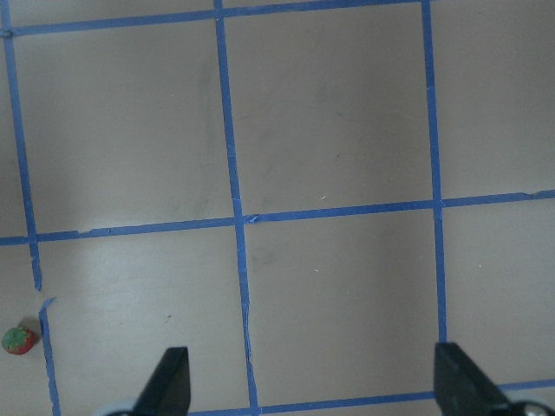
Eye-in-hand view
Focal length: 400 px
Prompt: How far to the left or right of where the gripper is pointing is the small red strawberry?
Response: 31.1 centimetres left

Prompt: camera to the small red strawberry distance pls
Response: 45.8 centimetres

